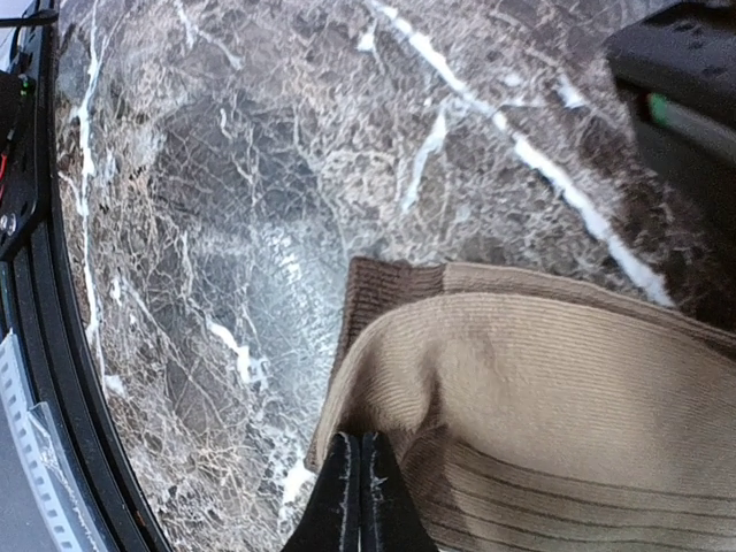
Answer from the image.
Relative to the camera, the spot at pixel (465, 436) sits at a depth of 102 millimetres.
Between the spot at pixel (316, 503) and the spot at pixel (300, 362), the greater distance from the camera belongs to the spot at pixel (300, 362).
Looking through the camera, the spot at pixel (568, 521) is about 89 millimetres away.
